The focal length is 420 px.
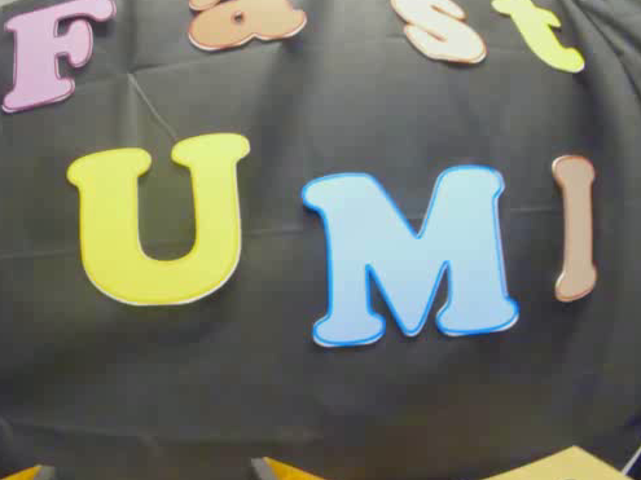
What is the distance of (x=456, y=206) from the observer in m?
0.764

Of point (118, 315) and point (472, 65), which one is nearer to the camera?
point (118, 315)

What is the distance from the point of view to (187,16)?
0.843 m

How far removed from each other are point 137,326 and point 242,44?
73.0 cm

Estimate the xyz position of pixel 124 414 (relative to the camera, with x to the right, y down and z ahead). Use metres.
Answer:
(-0.354, 0.386, 0.663)

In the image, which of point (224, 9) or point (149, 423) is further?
point (224, 9)

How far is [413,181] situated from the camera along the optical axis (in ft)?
2.562

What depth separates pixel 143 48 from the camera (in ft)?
2.690

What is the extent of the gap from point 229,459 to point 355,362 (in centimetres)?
31.3

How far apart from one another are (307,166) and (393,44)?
0.412 metres

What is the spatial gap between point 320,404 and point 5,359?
667 mm

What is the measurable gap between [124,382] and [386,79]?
0.877m

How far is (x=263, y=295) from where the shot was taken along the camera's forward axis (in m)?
0.730

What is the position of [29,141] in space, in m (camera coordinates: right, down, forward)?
(-0.642, -0.284, 0.759)

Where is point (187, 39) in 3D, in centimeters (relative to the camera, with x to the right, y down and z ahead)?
(-25.9, -53.9, 83.1)

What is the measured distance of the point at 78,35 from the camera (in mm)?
822

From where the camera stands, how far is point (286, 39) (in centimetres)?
84.3

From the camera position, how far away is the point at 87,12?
2.741 ft

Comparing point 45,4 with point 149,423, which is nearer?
point 149,423

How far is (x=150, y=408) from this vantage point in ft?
2.203

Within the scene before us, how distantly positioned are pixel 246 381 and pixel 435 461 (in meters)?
0.439
